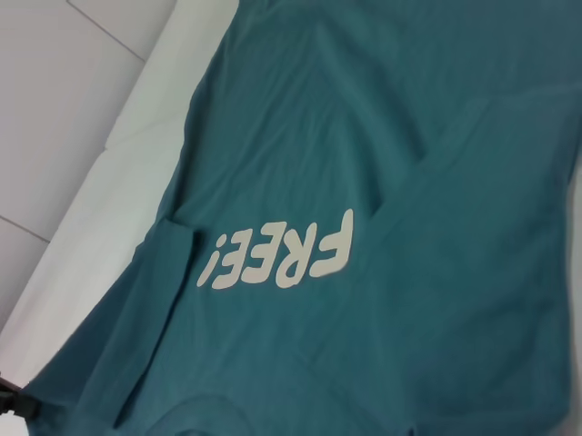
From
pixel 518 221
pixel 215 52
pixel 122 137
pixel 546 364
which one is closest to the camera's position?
pixel 546 364

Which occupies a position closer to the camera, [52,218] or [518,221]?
[518,221]

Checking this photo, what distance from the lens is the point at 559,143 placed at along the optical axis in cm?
27.9

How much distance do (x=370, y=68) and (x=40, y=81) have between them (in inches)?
28.35

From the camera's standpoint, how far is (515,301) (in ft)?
0.832

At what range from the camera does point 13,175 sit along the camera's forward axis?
923mm

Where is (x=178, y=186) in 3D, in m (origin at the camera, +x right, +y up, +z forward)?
(-0.128, 0.037, 0.599)

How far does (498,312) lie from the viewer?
25.6 centimetres

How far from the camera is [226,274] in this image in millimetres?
451

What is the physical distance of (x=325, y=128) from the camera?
0.454 metres

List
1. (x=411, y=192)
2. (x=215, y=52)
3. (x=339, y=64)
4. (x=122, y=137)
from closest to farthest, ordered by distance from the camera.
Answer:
(x=411, y=192) → (x=339, y=64) → (x=215, y=52) → (x=122, y=137)

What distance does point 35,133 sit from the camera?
0.946 m

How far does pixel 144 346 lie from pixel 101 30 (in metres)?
0.747

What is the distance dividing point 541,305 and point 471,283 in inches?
1.40

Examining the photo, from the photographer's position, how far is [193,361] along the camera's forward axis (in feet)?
1.380

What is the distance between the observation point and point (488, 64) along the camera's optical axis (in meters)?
0.348

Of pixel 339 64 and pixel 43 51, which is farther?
pixel 43 51

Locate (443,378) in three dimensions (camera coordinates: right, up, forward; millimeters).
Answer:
(68, -73, 257)

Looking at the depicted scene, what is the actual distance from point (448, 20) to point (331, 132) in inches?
4.64

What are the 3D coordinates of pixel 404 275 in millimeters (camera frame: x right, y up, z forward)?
(60, -31, 306)

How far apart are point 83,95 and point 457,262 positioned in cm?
89.0

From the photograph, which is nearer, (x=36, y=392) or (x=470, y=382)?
(x=470, y=382)

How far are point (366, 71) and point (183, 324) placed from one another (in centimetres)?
25.7
